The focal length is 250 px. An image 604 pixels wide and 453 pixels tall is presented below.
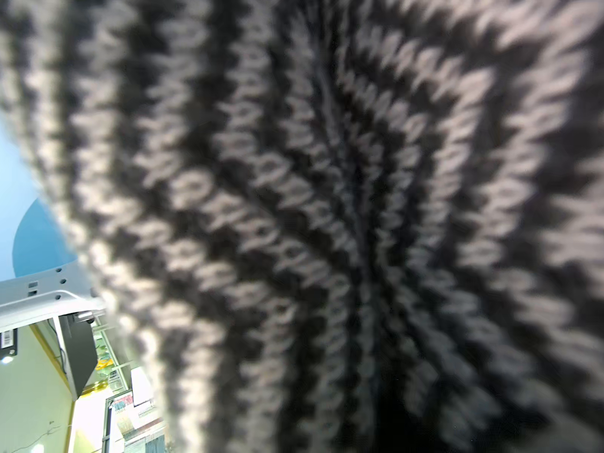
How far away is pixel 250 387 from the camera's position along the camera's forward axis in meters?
0.054

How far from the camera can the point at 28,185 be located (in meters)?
0.539

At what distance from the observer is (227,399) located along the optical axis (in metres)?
0.053

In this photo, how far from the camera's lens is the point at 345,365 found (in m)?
0.063

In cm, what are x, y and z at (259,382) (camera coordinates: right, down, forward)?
(-0.9, 3.0, 5.4)

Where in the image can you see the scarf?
(338, 196)

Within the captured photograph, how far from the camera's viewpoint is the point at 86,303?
32.7cm

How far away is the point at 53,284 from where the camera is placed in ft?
1.051

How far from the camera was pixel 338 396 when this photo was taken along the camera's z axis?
0.062 meters

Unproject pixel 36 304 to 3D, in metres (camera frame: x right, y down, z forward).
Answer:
(-0.314, 0.086, 0.309)

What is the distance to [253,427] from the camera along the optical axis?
0.053 metres
